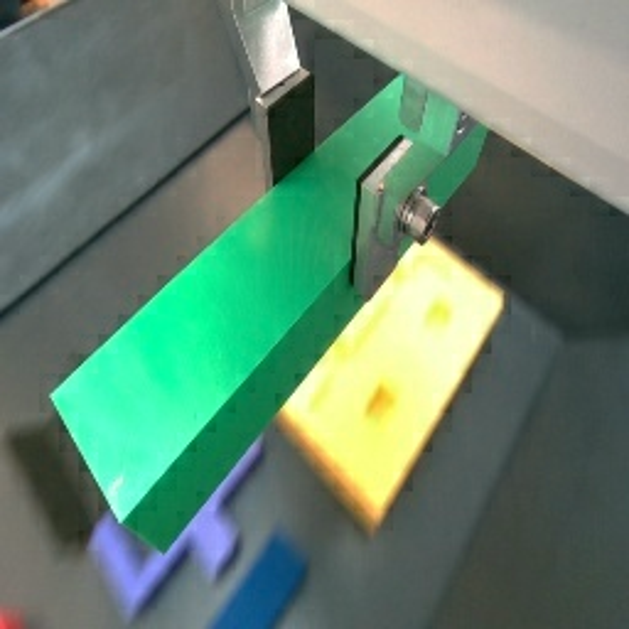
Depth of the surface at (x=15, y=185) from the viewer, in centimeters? The surface at (x=15, y=185) sits about 48.6 cm away.
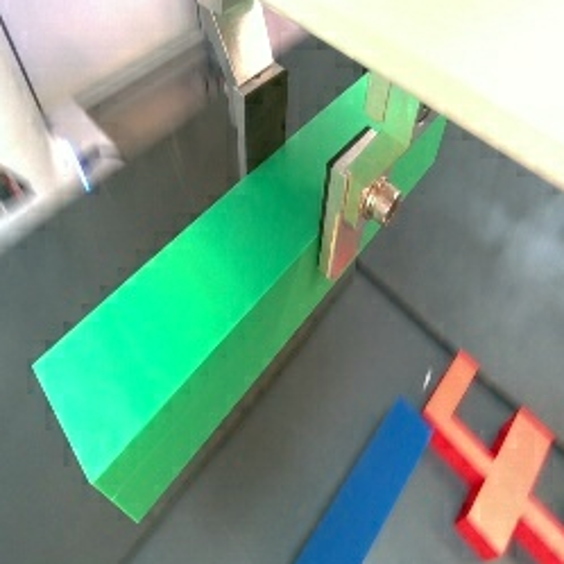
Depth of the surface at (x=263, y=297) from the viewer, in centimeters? The surface at (x=263, y=297) sits about 13.4 cm away.
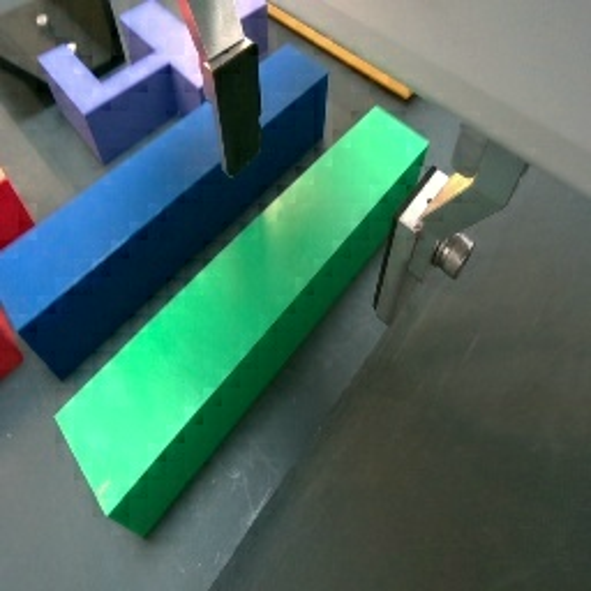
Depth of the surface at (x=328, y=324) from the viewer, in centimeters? The surface at (x=328, y=324) sits about 19.0 cm away.
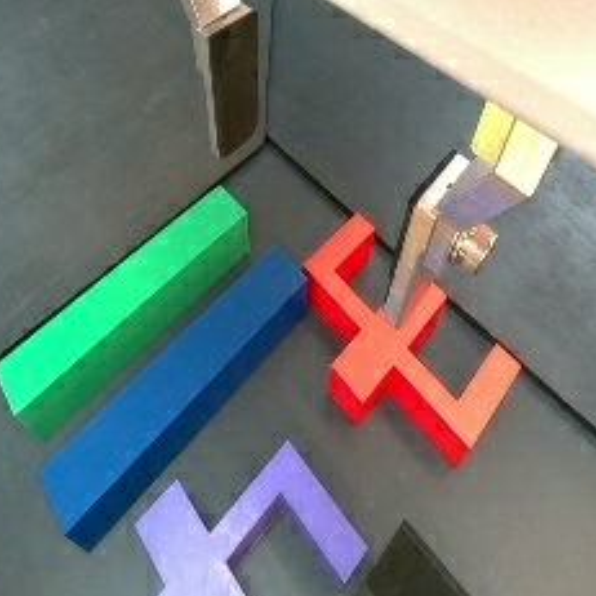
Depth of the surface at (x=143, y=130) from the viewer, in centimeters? The surface at (x=143, y=130) sits about 35.4 cm away.
